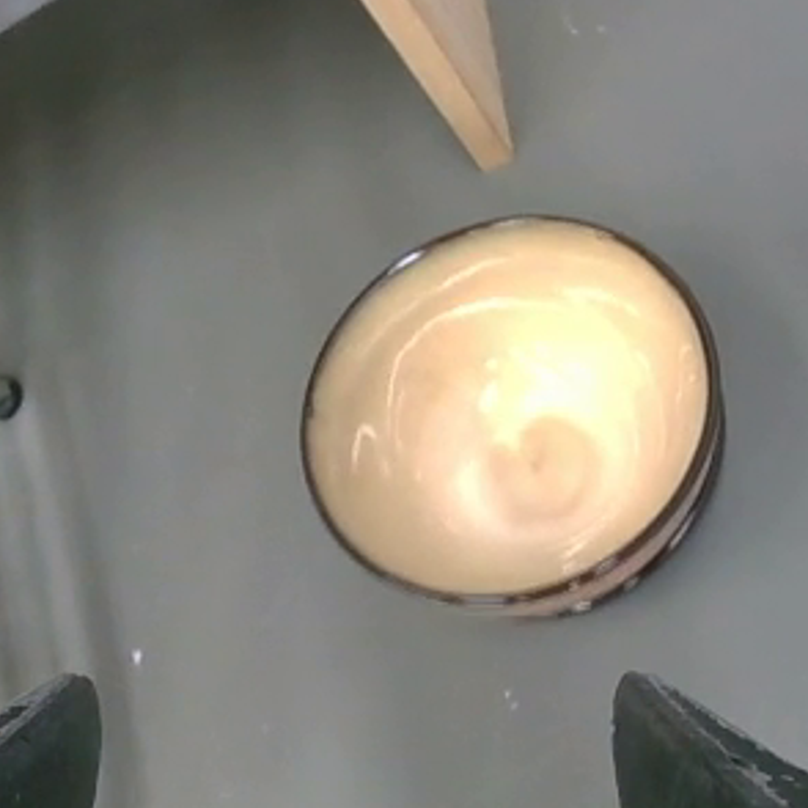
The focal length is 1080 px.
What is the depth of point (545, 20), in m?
0.472
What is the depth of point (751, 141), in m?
0.417
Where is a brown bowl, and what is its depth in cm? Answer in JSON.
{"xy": [512, 408], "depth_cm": 37.9}
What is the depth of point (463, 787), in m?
0.414
